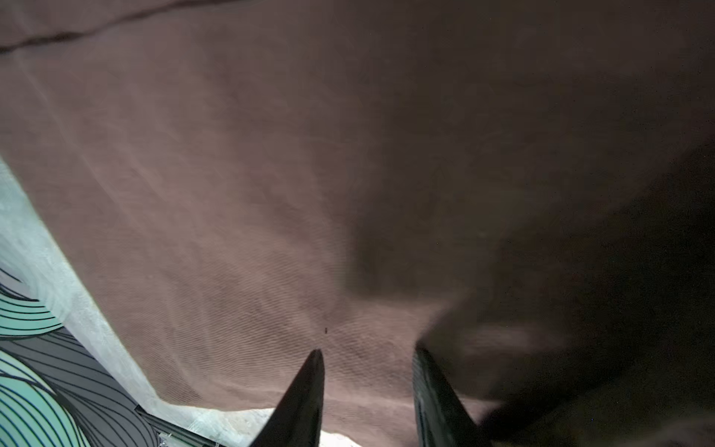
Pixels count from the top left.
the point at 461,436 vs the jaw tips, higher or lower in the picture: lower
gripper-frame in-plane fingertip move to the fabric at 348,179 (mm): left by 4 / up by 65
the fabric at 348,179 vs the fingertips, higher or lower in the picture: higher
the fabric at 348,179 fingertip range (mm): 66
